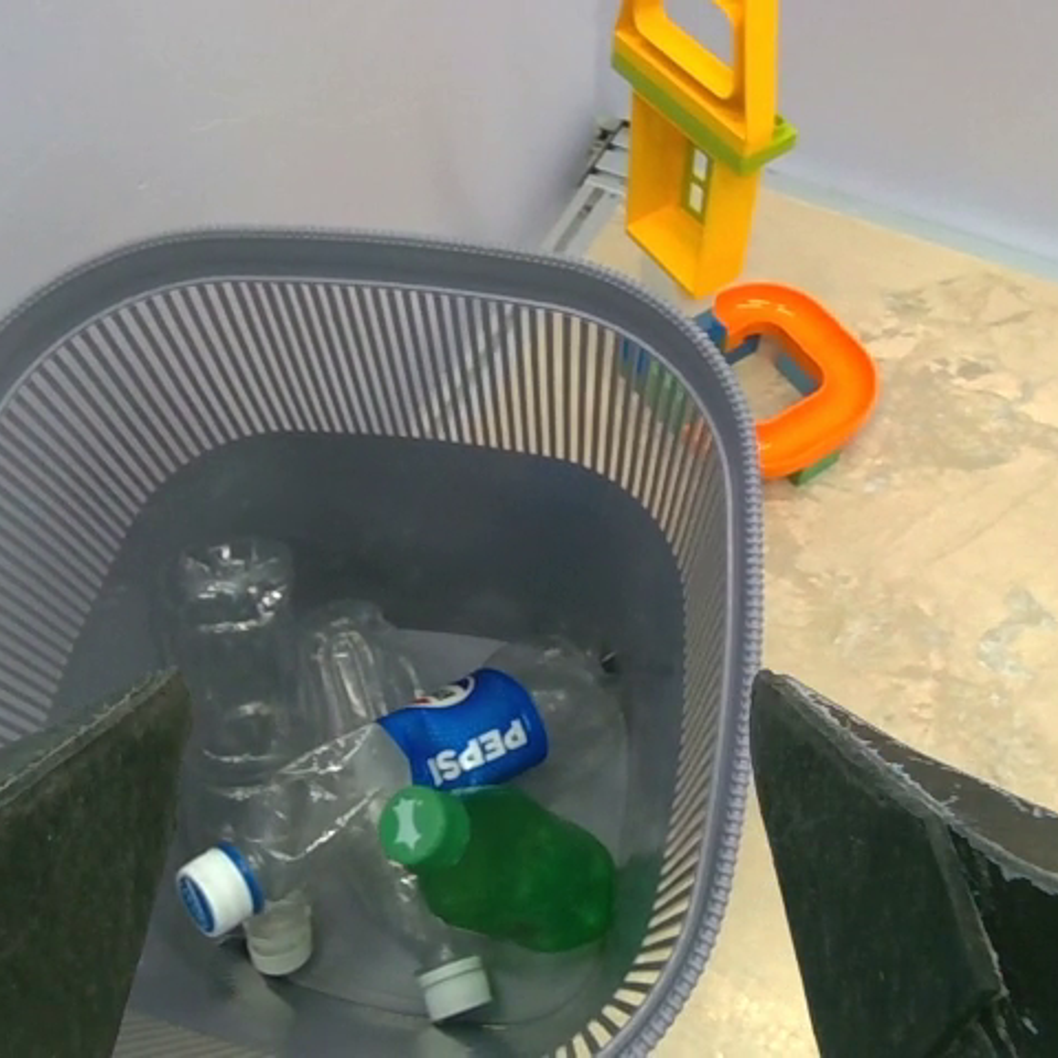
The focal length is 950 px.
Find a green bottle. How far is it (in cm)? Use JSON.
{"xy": [516, 867], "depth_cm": 39.4}
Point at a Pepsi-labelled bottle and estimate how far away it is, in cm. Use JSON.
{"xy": [461, 732], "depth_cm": 42.9}
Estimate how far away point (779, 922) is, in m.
0.473
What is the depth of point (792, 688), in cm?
13.0
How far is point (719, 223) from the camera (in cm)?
46.7
